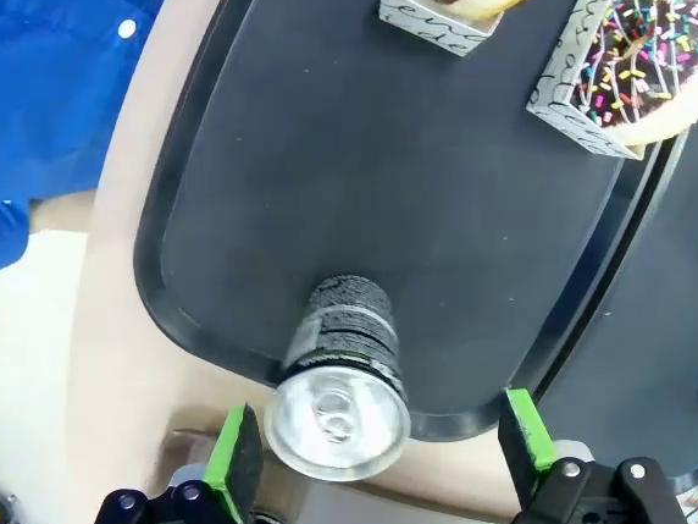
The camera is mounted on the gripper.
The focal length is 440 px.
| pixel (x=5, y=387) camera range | 121.1 centimetres |
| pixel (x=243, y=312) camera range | 26.2 centimetres |
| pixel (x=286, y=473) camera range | 29.5 centimetres |
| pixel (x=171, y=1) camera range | 21.1 centimetres |
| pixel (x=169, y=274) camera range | 25.6 centimetres |
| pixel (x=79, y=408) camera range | 29.6 centimetres |
